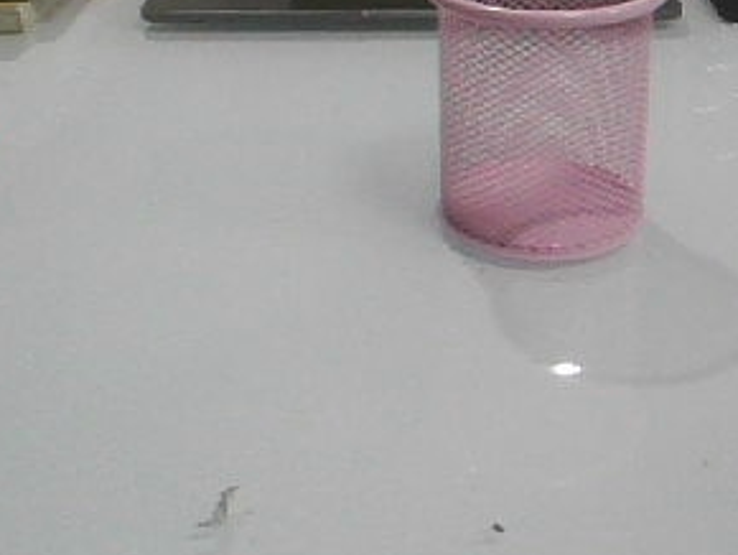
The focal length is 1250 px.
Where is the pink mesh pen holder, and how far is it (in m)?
(545, 47), 0.427 m
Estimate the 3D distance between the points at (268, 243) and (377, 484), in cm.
15.1
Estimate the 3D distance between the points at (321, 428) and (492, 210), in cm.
11.4
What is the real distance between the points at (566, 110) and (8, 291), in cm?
21.1
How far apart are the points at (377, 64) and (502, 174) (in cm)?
22.8
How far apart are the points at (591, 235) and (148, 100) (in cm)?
26.0
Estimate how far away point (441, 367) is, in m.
0.41
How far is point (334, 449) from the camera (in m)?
0.37
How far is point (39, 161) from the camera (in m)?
0.55
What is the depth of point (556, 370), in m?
0.41
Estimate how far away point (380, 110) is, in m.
0.61
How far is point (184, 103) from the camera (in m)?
0.61
